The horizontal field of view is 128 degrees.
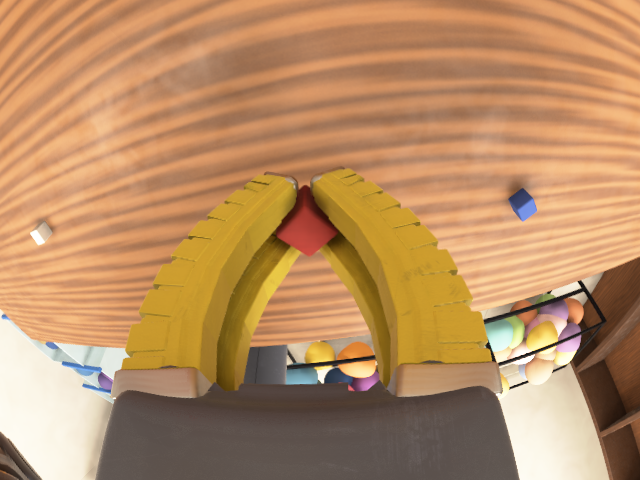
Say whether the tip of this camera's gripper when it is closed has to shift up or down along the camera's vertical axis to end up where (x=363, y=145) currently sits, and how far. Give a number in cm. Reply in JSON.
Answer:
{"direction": "up", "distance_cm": 6.2}

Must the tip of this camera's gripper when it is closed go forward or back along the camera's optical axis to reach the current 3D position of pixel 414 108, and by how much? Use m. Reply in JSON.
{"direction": "forward", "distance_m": 0.055}

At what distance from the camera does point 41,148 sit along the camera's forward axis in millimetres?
195

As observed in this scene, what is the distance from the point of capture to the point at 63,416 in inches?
61.25

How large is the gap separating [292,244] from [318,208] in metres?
0.021

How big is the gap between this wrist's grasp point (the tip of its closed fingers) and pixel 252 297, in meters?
0.053

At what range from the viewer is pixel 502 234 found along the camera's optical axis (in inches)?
11.26

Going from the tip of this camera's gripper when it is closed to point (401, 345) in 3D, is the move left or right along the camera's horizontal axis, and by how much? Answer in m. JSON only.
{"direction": "right", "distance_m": 0.026}

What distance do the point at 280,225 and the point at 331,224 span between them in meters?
0.024

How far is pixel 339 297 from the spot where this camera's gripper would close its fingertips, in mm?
219

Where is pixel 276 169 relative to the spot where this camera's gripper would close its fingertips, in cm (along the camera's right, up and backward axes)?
(-3.0, 4.5, -8.9)

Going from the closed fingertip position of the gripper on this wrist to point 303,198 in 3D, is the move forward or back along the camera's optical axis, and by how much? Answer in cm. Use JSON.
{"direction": "back", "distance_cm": 1.8}

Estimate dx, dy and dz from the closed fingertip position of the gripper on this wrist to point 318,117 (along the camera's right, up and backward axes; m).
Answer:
(0.005, 0.080, -0.061)

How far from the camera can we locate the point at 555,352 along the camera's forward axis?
1.238 metres

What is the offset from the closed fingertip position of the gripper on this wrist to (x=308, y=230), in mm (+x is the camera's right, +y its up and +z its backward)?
(1, -10, 16)

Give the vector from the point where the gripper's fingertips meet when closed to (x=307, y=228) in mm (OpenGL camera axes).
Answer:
(1, -9, 17)

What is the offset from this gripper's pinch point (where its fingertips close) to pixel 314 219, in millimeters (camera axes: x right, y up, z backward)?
(4, -5, 20)

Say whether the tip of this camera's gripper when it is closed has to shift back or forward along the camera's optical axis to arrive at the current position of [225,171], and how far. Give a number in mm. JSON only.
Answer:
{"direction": "forward", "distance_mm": 88}

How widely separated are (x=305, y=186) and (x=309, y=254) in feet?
0.108

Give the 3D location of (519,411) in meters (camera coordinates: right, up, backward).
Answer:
(2.122, -1.824, -2.151)
